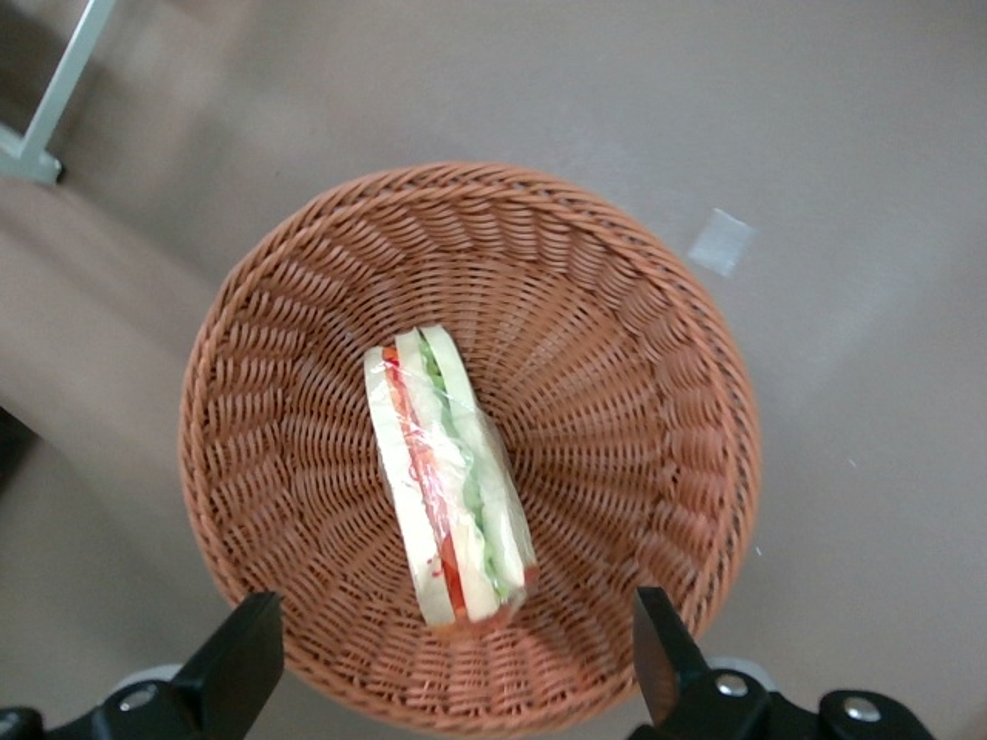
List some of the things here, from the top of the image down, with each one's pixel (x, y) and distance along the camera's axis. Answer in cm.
white tape piece: [724, 241], 32.8 cm
brown wicker basket: [620, 398], 33.2 cm
wrapped sandwich: [471, 555], 24.2 cm

